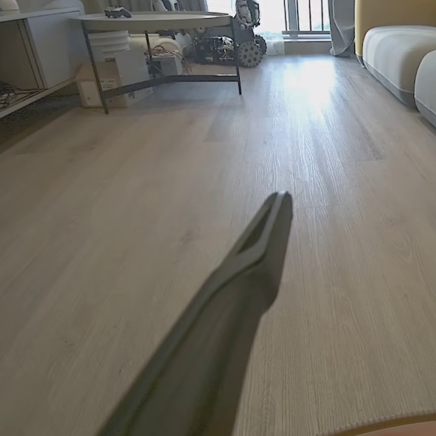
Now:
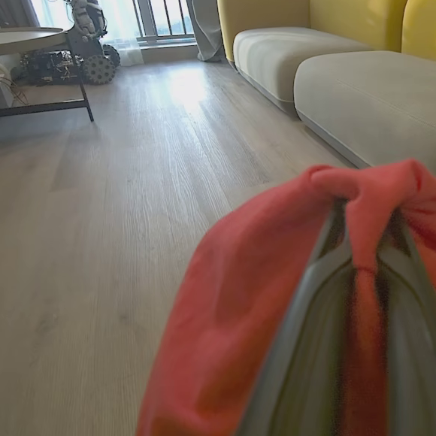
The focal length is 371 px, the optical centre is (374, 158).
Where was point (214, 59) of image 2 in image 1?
[344, 54]
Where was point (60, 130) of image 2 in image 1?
[215, 98]
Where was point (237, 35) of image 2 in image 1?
[369, 31]
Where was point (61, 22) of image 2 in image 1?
[226, 10]
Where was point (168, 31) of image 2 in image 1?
[309, 27]
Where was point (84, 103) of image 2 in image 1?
[237, 78]
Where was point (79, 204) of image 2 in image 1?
[224, 153]
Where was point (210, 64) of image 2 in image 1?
[339, 58]
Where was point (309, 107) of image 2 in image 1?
[428, 95]
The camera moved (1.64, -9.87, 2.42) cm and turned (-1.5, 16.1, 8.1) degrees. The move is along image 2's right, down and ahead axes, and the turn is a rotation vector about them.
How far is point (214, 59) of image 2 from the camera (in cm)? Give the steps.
Match in image 1: (344, 54)
Lens distortion: small
Corrected for the turn = (344, 54) rotated by (1.5, -16.1, -8.1) degrees = (216, 49)
Shift in y = 49 - 59 = -10 px
Pixels from centre = 49 - 158 = -109 px
Depth = (focal length × move down - pixels from centre × move ahead) / shift = (371 × (-9.87) - (-109) × 2.42) / (-10) = (-3661.77 - (-263.78)) / (-10) = -3397.99 / (-10) = 339.8 cm
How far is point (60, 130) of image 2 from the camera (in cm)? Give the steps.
Match in image 1: (215, 98)
Lens distortion: too large to triangulate
Depth by eye ≈ 185.1 cm
